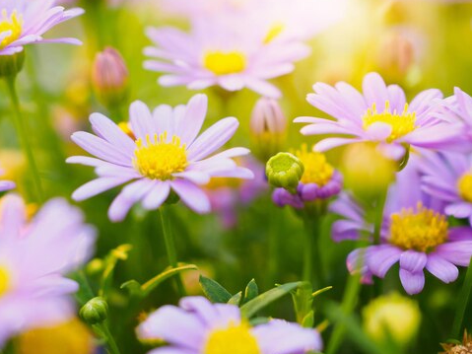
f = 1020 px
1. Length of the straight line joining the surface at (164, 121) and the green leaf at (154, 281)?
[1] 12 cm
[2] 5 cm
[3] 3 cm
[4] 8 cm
3
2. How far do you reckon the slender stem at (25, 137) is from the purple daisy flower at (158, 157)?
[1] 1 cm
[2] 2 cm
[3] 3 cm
3
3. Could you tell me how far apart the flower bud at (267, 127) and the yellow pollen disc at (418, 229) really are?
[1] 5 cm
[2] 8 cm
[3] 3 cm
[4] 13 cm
3
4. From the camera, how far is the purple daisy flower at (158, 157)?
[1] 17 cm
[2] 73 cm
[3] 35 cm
1
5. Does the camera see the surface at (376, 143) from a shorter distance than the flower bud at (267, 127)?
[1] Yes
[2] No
1
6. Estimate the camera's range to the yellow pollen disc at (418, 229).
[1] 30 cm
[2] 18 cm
2
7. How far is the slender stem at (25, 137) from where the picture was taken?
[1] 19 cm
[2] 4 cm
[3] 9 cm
1
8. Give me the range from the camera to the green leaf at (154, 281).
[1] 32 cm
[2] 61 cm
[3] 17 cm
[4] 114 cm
3
